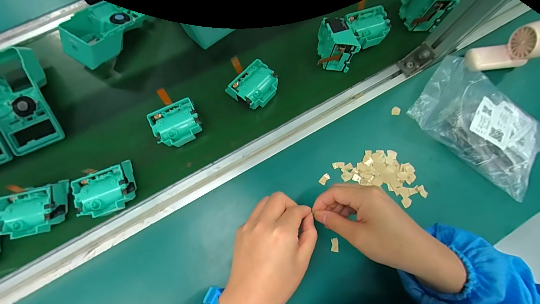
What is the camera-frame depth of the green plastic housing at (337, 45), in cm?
40.6
